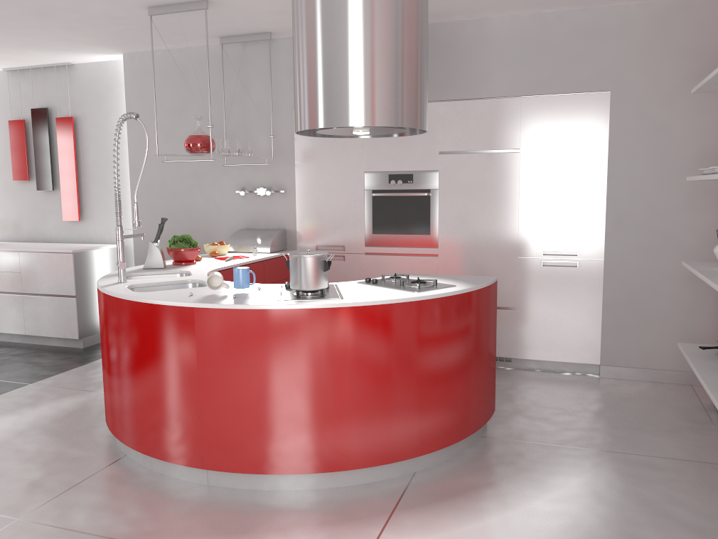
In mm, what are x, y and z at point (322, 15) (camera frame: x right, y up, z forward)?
(-159, 1103, 2737)

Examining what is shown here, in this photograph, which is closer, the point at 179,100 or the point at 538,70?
the point at 538,70

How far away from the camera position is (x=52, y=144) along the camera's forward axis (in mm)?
6229

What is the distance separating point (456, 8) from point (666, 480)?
3.19 metres

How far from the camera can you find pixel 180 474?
304 centimetres

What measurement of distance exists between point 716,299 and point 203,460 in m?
3.51

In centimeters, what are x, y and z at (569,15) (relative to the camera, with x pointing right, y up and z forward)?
(146, 177, 438)

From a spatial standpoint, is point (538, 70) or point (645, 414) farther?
point (538, 70)

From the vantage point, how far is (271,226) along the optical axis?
5327 millimetres

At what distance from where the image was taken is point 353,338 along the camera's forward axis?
2.83m

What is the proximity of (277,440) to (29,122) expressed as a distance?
504 cm

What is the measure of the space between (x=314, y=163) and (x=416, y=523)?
3.22m

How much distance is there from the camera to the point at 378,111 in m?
2.75

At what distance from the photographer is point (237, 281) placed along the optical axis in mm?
3094

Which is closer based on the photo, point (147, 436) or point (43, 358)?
point (147, 436)

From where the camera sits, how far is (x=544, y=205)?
181 inches

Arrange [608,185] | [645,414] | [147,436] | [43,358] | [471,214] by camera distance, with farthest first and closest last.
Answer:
[43,358]
[471,214]
[608,185]
[645,414]
[147,436]

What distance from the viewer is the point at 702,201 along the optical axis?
14.0 feet

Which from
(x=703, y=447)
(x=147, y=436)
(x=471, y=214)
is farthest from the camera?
(x=471, y=214)

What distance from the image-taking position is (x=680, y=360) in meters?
4.42

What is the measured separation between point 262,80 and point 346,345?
3.12 m

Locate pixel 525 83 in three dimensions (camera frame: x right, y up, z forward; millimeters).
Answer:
(1197, 1335, 4529)

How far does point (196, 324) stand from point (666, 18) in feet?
11.9
